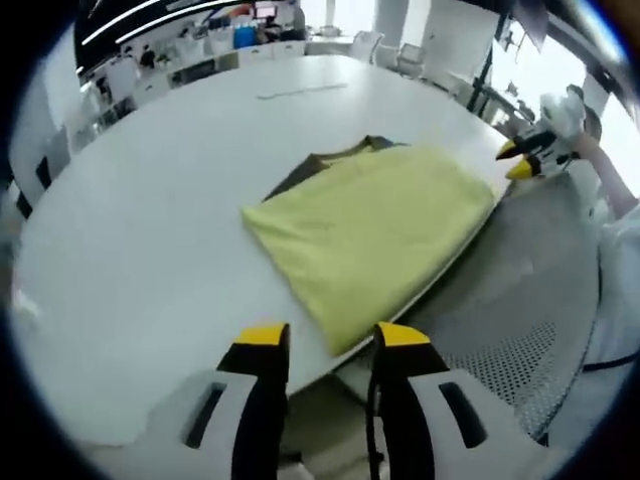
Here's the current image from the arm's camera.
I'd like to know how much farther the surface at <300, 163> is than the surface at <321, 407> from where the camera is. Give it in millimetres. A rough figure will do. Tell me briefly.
165 mm more distance.
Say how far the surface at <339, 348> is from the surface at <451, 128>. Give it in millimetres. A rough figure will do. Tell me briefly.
About 603 mm.
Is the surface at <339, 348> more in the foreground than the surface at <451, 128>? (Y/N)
Y
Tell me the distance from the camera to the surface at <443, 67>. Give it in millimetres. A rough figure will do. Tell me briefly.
Looks like 2969 mm.
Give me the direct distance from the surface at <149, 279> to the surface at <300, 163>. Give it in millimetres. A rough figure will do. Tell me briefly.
Best guess: 275 mm.
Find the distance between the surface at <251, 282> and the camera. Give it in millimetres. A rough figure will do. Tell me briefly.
The camera is 212 mm from the surface at <251, 282>.
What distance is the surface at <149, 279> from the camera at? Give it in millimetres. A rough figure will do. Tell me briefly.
203 mm from the camera.
